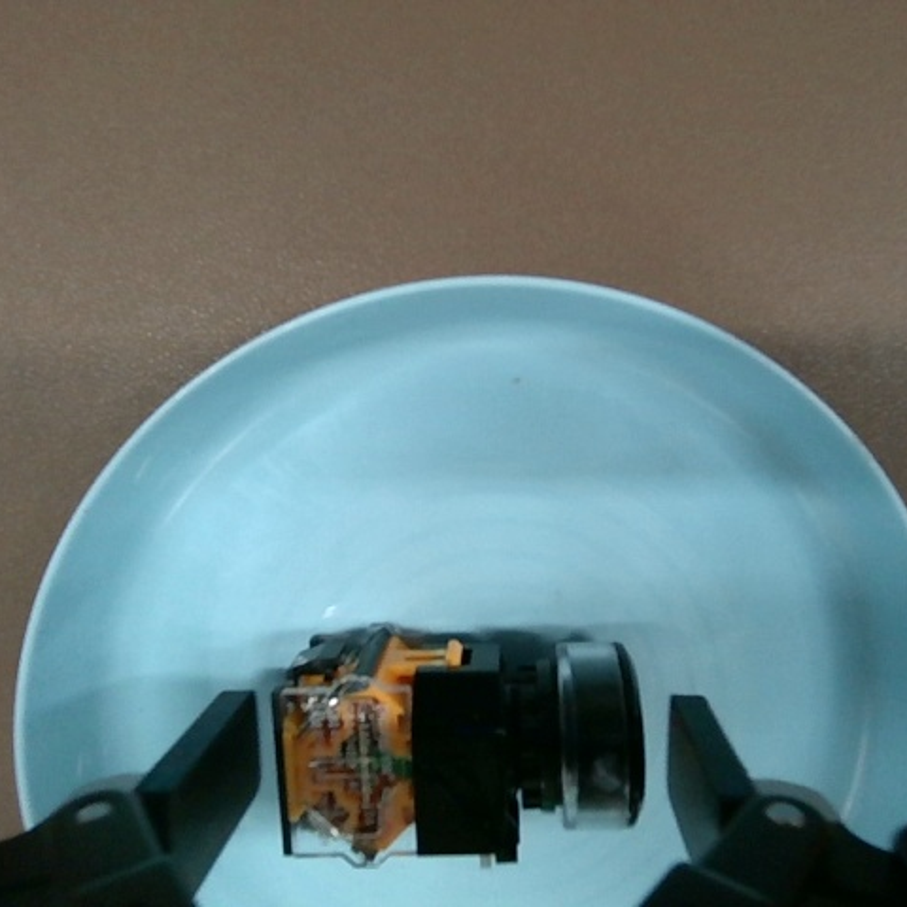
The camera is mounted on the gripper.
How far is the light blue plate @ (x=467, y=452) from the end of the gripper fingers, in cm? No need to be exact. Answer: 7
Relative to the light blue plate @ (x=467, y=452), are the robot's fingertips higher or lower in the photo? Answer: lower
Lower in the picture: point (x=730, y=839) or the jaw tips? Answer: point (x=730, y=839)
